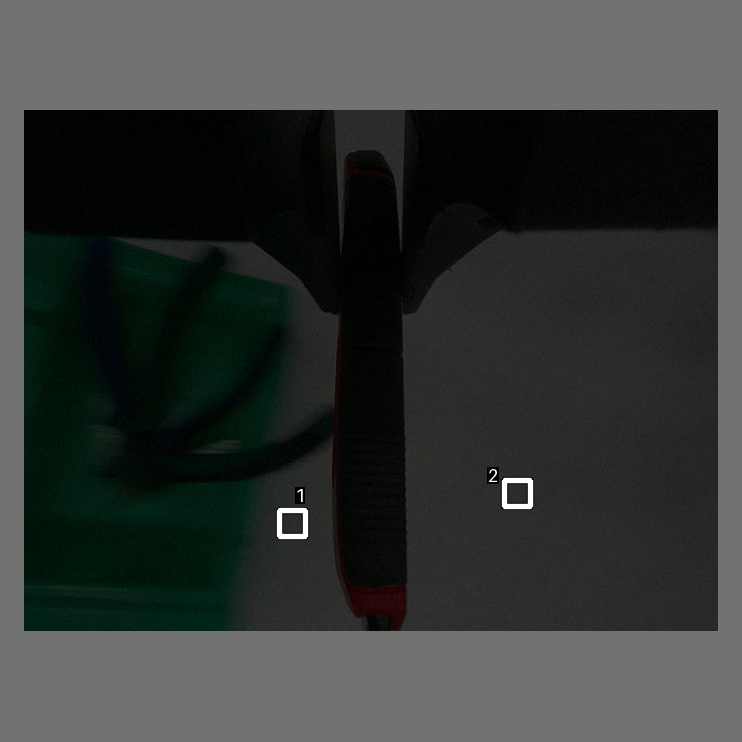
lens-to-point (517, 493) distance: 35.6 centimeters.
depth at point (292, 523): 29.7 centimeters.
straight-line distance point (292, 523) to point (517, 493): 18.8 centimeters.
